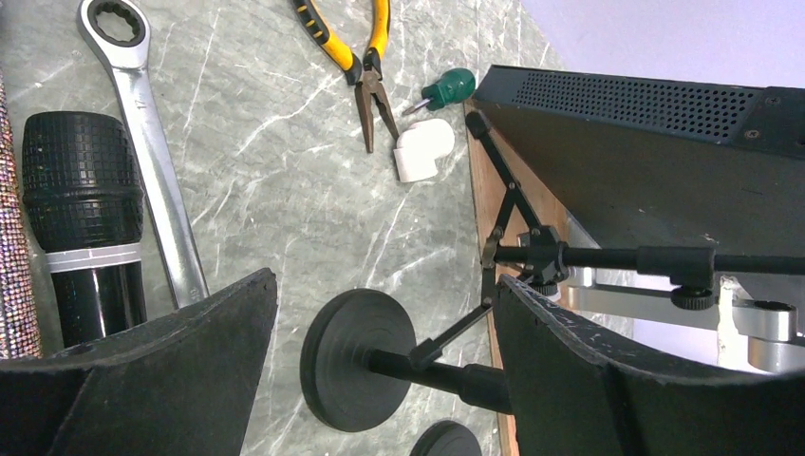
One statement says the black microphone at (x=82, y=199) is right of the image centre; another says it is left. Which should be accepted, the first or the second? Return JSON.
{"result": "the second"}

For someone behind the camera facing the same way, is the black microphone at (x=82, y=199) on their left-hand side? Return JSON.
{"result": "yes"}

